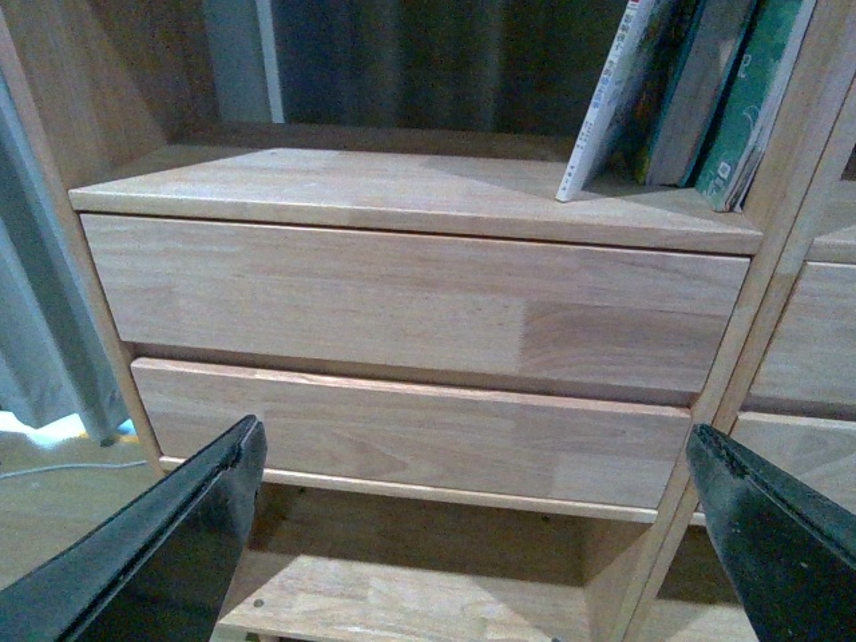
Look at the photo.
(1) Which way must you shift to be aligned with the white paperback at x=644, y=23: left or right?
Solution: Right.
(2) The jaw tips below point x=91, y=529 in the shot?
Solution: No.
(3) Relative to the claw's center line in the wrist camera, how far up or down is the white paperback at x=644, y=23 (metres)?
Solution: 0.068 metres up.
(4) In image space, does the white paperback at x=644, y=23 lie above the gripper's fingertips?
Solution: Yes.
